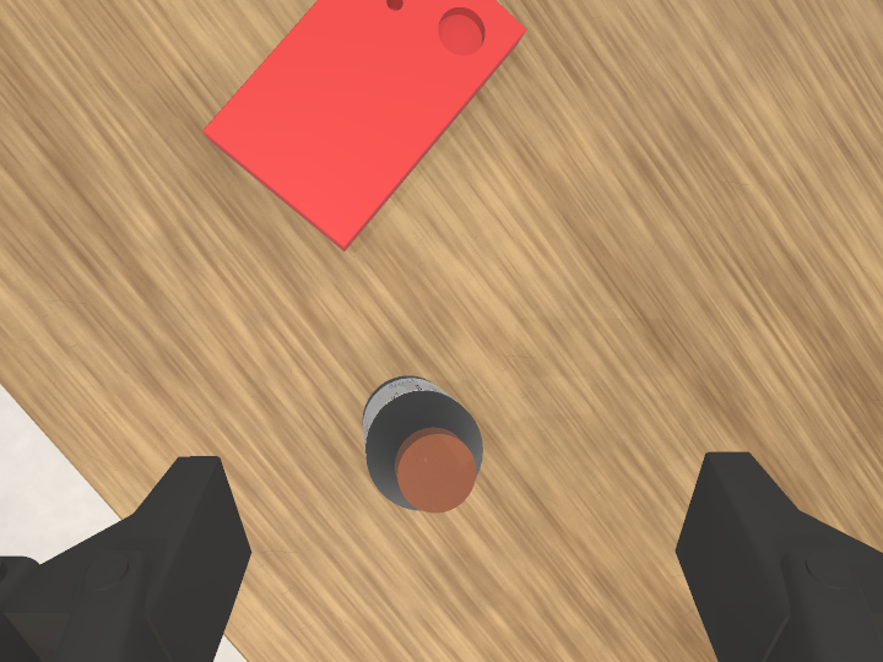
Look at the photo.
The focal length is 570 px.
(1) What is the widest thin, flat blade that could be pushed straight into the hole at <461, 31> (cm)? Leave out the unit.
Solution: 2.6
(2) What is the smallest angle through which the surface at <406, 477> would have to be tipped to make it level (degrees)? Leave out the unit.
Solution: 0
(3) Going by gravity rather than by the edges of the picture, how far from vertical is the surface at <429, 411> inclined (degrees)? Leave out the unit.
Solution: 30
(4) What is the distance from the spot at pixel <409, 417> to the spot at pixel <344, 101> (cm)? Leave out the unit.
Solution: 17.1
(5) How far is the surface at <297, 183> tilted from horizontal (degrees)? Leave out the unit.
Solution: 0
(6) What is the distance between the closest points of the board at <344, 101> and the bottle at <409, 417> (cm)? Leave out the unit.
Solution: 7.6
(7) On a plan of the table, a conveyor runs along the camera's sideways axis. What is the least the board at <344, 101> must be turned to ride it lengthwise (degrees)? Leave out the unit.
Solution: 51
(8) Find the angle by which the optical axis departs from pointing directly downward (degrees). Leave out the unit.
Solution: 9
